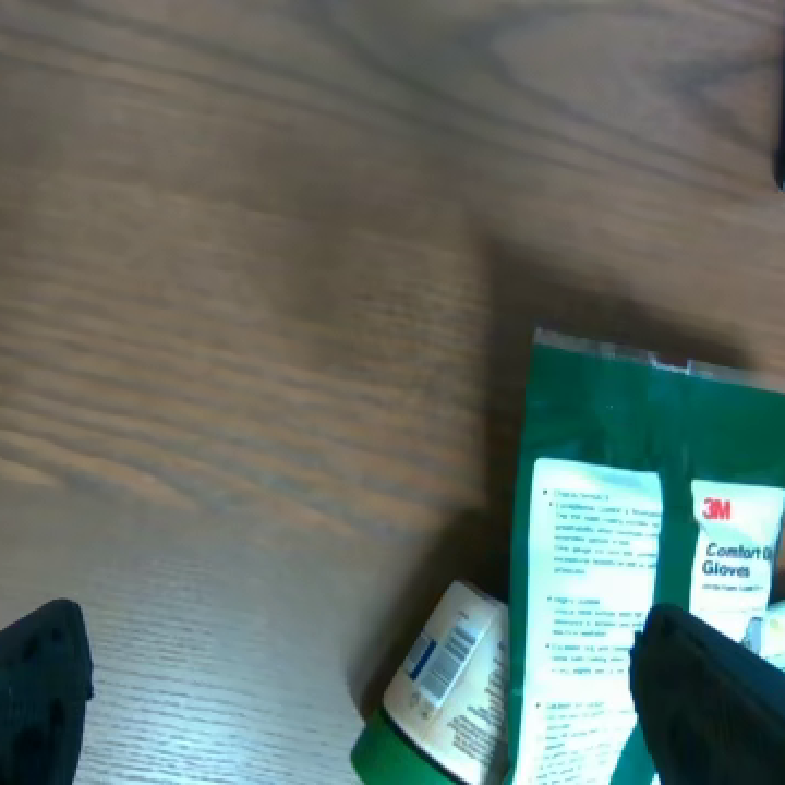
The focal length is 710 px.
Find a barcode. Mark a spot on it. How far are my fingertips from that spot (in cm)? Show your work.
Where the fingertips would meet: at (349, 644), depth ≈ 9.5 cm
Barcode: at (450, 655), depth ≈ 26.1 cm
Forward = object depth - fingertip depth = 26.1 - 9.5 = 16.6 cm
Right of the fingertips ≈ 3.6 cm
Down from the fingertips ≈ 6.3 cm
Total distance = √(forward² + right² + down²) = √(16.6² + 3.6² + 6.3²) = 18.1 cm
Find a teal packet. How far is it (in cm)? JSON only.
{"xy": [659, 443], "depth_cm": 26.3}
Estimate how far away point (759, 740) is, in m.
0.068
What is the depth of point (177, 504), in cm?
31.4
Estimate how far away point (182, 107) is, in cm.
33.8
